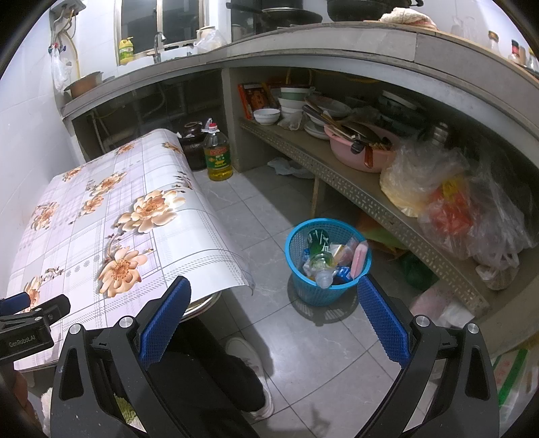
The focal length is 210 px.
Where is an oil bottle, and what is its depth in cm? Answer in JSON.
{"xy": [218, 152], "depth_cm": 109.4}
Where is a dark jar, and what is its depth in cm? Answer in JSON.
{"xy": [194, 143], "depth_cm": 116.5}
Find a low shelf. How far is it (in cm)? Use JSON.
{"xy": [371, 199], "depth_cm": 50.2}
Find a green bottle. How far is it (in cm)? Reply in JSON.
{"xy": [318, 248], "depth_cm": 56.0}
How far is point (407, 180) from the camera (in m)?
0.414
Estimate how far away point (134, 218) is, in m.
0.292
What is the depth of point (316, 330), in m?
0.599
